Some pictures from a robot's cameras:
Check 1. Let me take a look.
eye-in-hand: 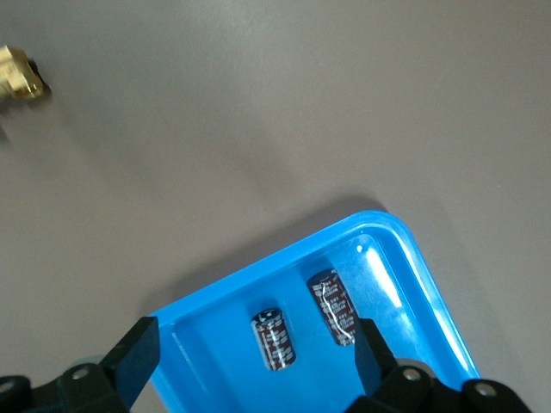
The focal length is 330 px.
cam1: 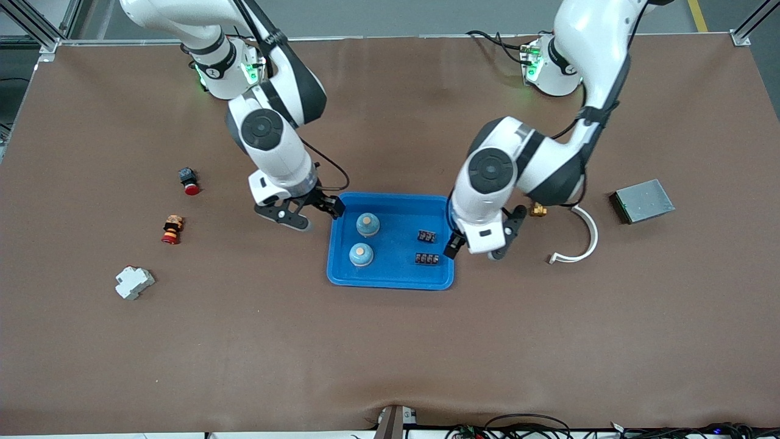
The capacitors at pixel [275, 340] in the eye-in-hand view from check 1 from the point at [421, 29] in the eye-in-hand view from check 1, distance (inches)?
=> I get 11.4 in.
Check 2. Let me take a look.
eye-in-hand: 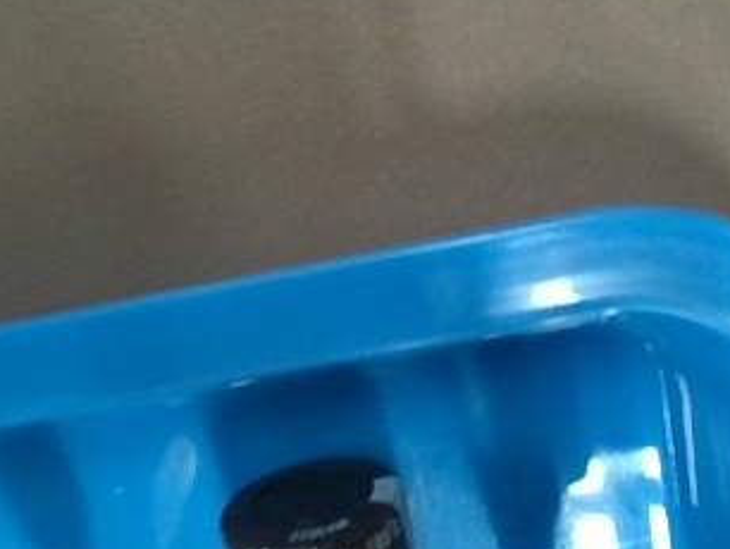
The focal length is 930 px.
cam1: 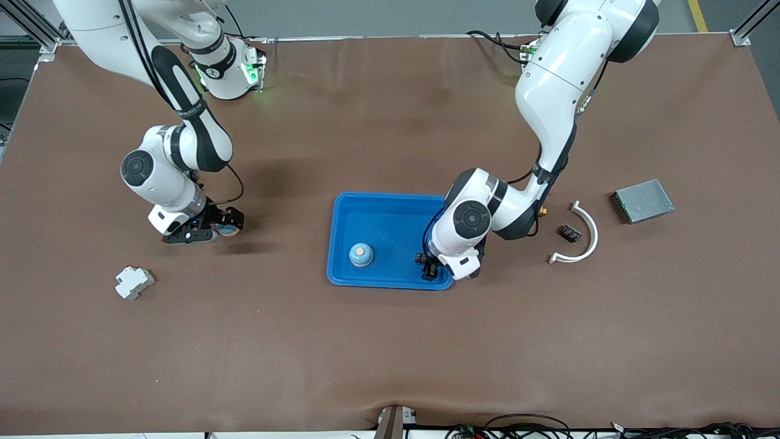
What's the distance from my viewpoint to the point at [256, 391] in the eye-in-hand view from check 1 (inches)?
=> 12.8 in, roughly.
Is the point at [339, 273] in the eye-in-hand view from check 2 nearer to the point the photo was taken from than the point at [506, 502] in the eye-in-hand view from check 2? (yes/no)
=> Yes
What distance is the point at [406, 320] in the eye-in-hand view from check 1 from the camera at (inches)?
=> Estimated at 12.1 in.
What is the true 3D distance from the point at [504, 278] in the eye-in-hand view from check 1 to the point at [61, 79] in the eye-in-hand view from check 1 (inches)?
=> Estimated: 17.3 in.
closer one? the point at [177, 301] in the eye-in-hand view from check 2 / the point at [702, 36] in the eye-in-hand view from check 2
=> The point at [177, 301] in the eye-in-hand view from check 2, by the look of it.
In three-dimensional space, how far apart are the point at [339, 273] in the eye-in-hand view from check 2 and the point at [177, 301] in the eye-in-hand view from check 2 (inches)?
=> About 0.8 in, straight-line.
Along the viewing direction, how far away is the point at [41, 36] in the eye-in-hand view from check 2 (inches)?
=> About 5.6 in.
